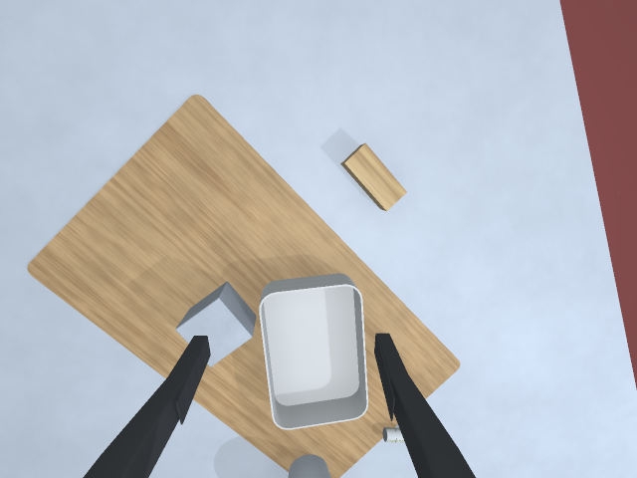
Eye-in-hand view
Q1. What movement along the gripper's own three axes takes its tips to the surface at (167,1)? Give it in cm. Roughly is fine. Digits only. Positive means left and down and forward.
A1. 14, -20, 30

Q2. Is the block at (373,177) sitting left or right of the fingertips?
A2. right

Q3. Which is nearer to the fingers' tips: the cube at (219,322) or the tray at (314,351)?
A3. cube

